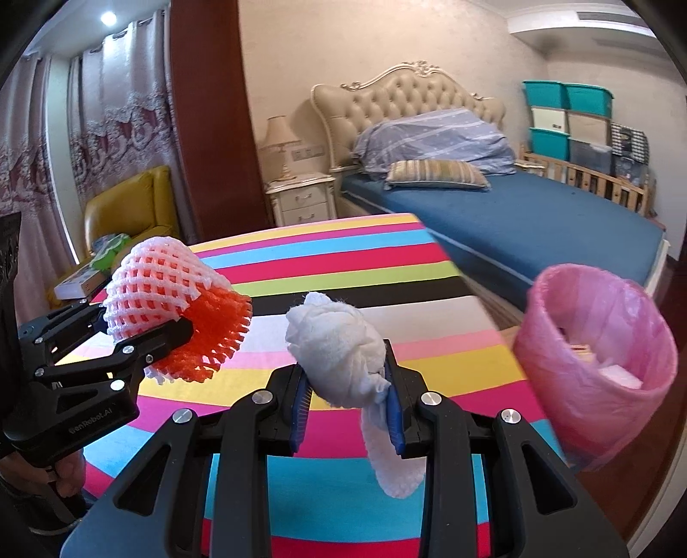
The yellow armchair at (x=128, y=206) to the crumpled white tissue wad at (x=338, y=343), how far?
Answer: 191.9 centimetres
The point at (x=493, y=403) to the point at (x=282, y=377), how far?
Answer: 16.8 centimetres
The point at (x=344, y=486) to the point at (x=532, y=299), how far?
Answer: 24.6 centimetres
The point at (x=549, y=215) to the point at (x=258, y=83), how far?
Answer: 206.6 centimetres
